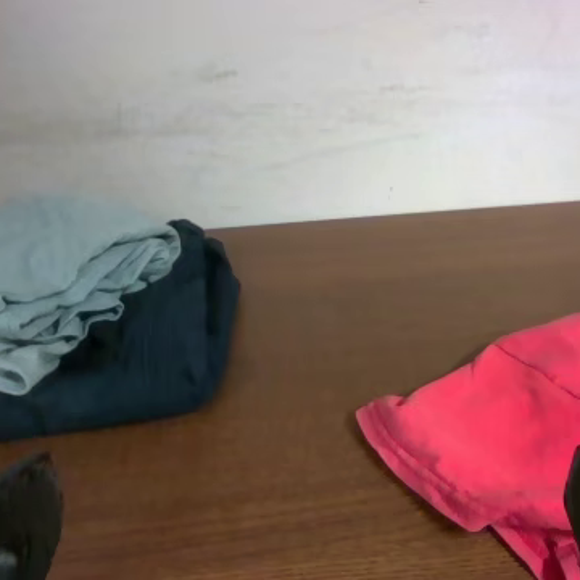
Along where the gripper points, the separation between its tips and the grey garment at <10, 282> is 23.3 cm.
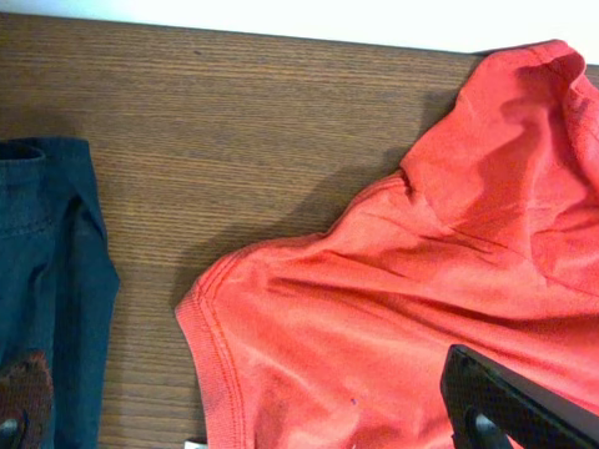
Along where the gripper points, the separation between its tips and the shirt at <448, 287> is 13.0 cm.
